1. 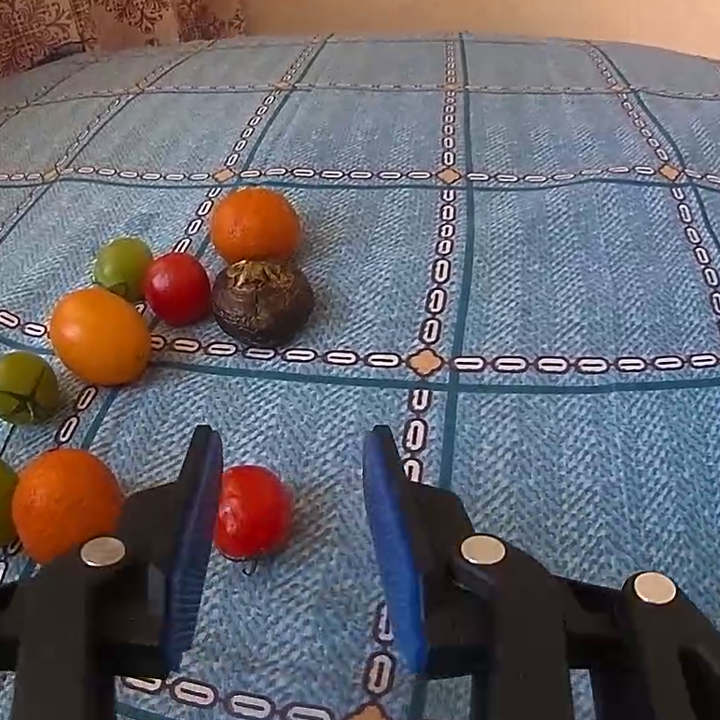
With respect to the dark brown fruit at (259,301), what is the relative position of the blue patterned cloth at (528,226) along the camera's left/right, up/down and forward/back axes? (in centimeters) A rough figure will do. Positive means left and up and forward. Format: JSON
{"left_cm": -12, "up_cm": 3, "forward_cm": 3}
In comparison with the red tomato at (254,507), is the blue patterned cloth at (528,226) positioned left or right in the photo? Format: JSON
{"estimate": "right"}
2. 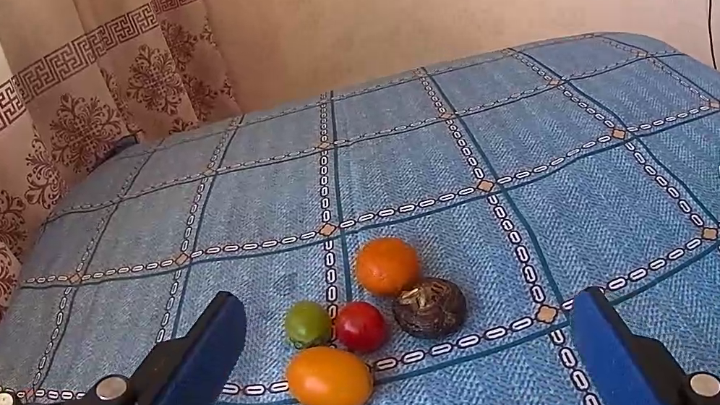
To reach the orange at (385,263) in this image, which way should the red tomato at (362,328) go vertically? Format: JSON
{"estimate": "up"}
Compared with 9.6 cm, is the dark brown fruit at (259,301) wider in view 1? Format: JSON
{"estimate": false}
